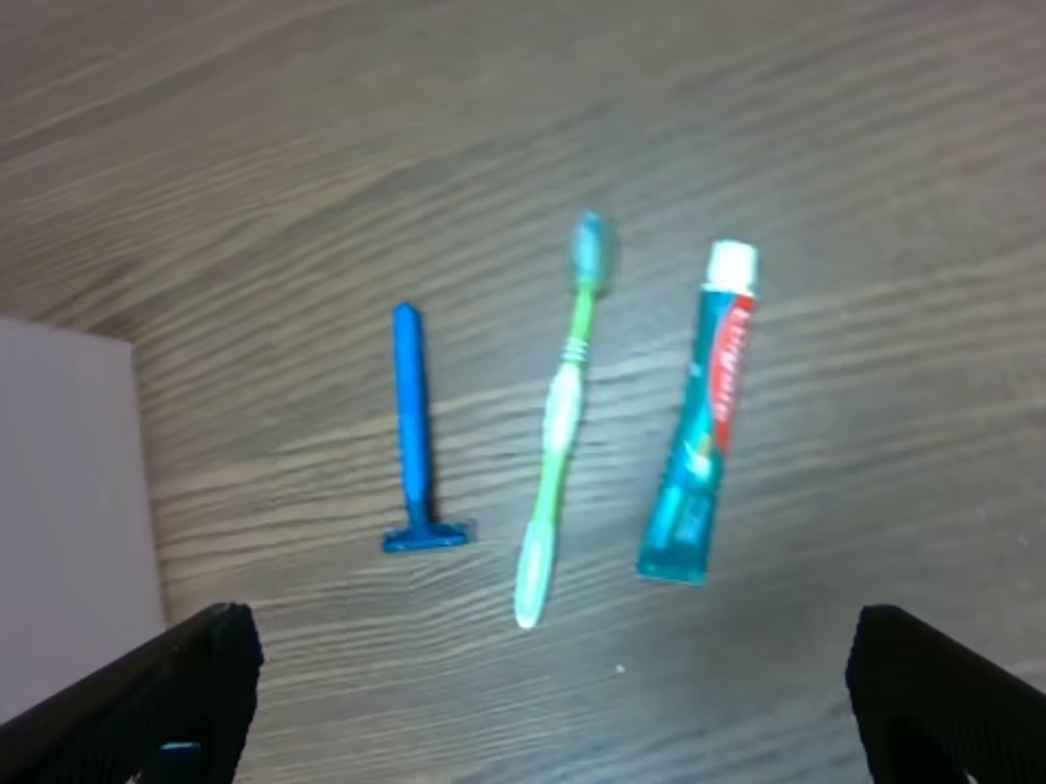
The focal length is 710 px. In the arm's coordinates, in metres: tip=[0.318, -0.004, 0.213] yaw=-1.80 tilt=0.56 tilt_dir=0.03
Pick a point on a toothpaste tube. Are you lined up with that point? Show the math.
Toothpaste tube: pixel (672, 558)
Going straight down, the gripper lands at: (624, 523)
Gap right in the image ≈ 0.020 m
Gap up in the image ≈ -0.013 m
Image right, in the arm's axes = (cos(yaw), sin(yaw)) = (cos(-1.80), sin(-1.80)) = (-0.227, -0.974)
Image up, in the arm's axes = (-sin(yaw), cos(yaw)) = (0.974, -0.227)
Move = gap right · image right + gap up · image up = 0.020 · (-0.227, -0.974) + (-0.013) · (0.974, -0.227) = (-0.017, -0.017) m
Target = tip + move = (0.318, -0.004) + (-0.017, -0.017) = (0.301, -0.021) m
Distance to move = √((-0.017)² + (-0.017)²) = 0.024 m
Lined up (within 0.02 m)? 0.024 ≥ 0.02, so no
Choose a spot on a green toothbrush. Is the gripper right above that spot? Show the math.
Green toothbrush: pixel (589, 251)
Going straight down, the gripper lands at: (624, 523)
Gap right in the image ≈ -0.015 m
Gap up in the image ≈ 0.121 m
Image right, in the arm's axes = (cos(yaw), sin(yaw)) = (cos(-1.80), sin(-1.80)) = (-0.227, -0.974)
Image up, in the arm's axes = (-sin(yaw), cos(yaw)) = (0.974, -0.227)
Move = gap right · image right + gap up · image up = -0.015 · (-0.227, -0.974) + 0.121 · (0.974, -0.227) = (0.121, -0.013) m
Target = tip + move = (0.318, -0.004) + (0.121, -0.013) = (0.439, -0.017) m
Distance to move = √(0.121² + (-0.013)²) = 0.122 m
Lined up (within 0.02 m)? 0.122 ≥ 0.02, so no
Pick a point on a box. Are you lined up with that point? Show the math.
Box: pixel (5, 393)
Going straight down, the gripper lands at: (624, 523)
Gap right in the image ≈ -0.251 m
Gap up in the image ≈ 0.053 m
Image right, in the arm's axes = (cos(yaw), sin(yaw)) = (cos(-1.80), sin(-1.80)) = (-0.227, -0.974)
Image up, in the arm's axes = (-sin(yaw), cos(yaw)) = (0.974, -0.227)
Move = gap right · image right + gap up · image up = -0.251 · (-0.227, -0.974) + 0.053 · (0.974, -0.227) = (0.109, 0.232) m
Target = tip + move = (0.318, -0.004) + (0.109, 0.232) = (0.427, 0.228) m
Distance to move = √(0.109² + 0.232²) = 0.256 m
Lined up (within 0.02 m)? 0.256 ≥ 0.02, so no
